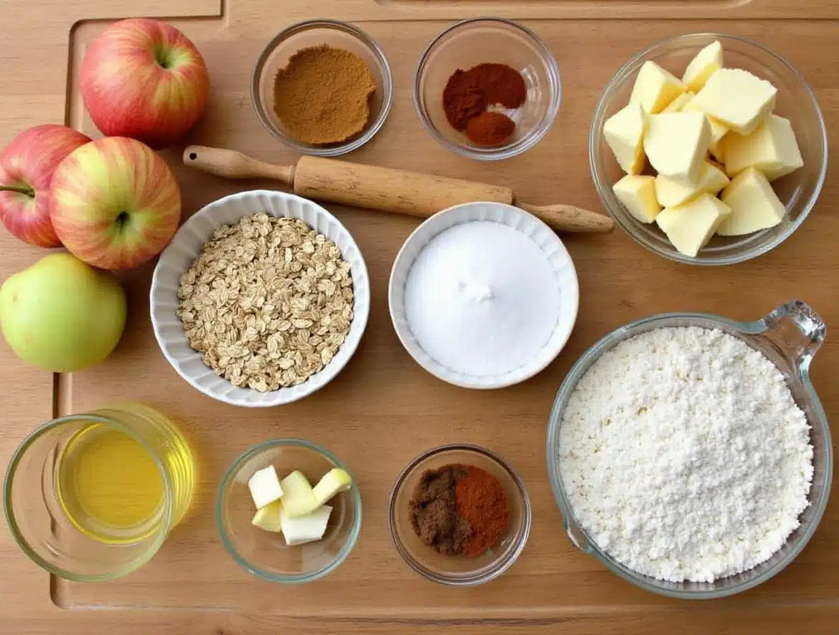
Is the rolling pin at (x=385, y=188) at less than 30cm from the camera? nope
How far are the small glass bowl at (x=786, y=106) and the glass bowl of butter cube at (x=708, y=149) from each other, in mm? Around 81mm, point to point.
